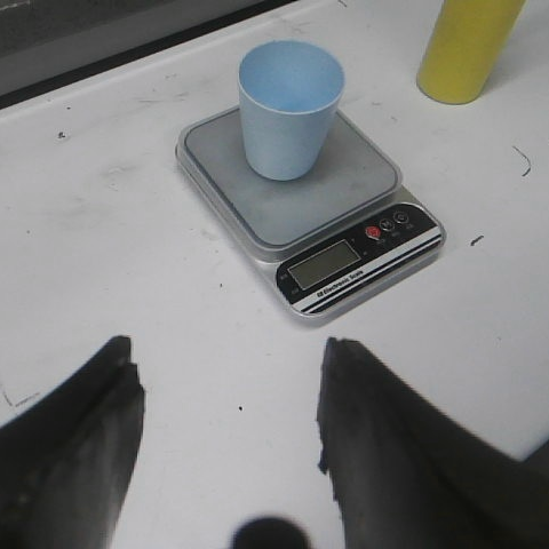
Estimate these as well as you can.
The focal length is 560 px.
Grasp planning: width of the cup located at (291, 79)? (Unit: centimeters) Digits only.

7

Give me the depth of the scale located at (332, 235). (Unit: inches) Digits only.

17

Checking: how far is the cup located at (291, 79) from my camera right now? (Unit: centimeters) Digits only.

42

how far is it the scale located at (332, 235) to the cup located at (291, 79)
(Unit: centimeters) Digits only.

12

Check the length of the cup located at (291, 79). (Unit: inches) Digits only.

4

